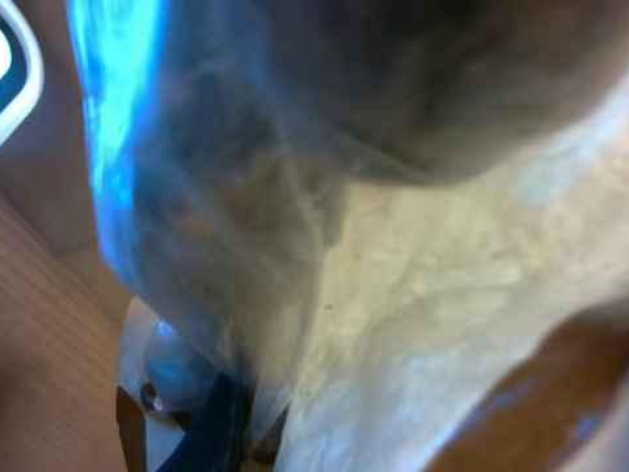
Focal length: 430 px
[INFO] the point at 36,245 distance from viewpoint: 0.216 metres.
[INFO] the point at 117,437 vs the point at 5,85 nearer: The point at 5,85.
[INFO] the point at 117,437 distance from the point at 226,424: 0.216 metres.
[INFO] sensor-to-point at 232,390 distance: 0.079 metres.
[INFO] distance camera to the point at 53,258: 0.225 metres.
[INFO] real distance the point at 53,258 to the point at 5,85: 0.132 metres.
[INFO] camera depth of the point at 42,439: 0.189 metres.
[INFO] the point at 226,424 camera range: 0.066 metres.
